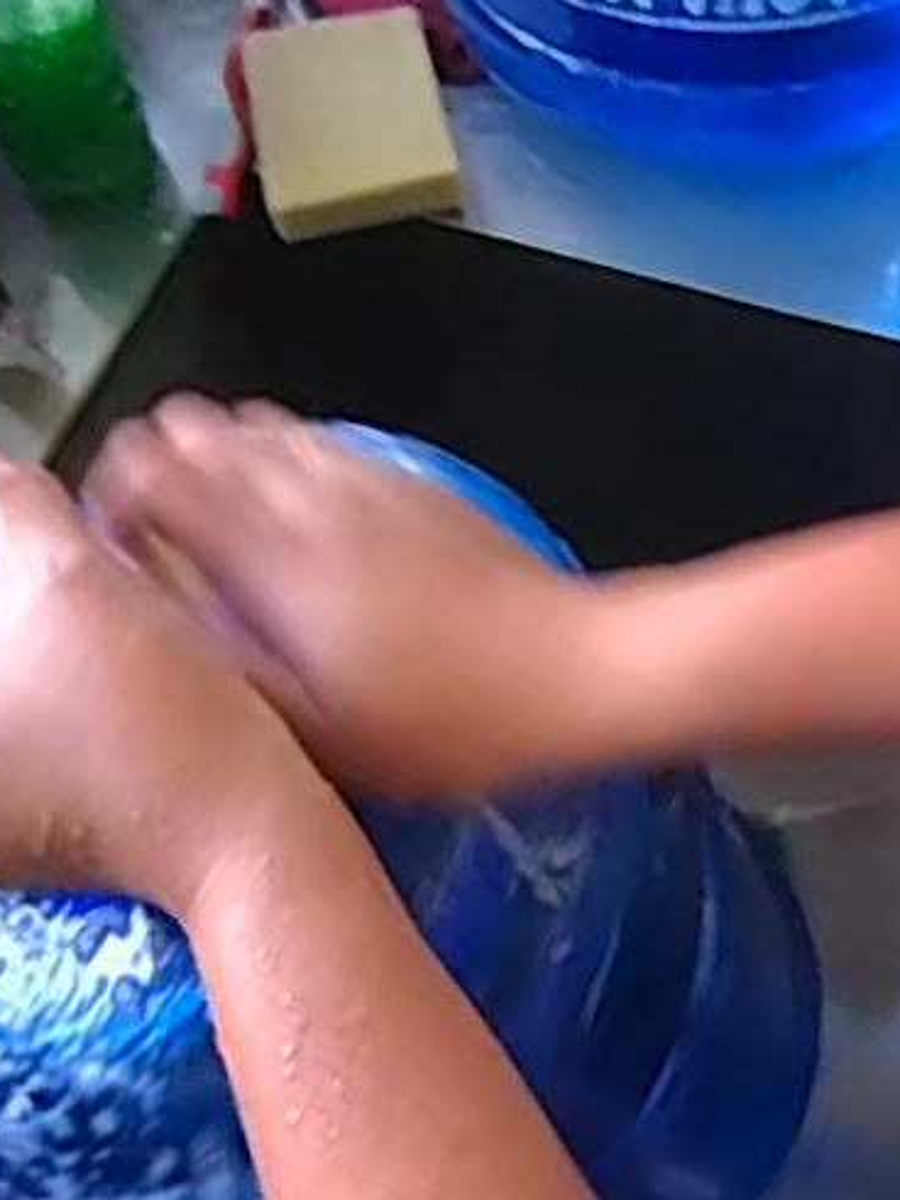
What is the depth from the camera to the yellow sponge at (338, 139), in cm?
60.3
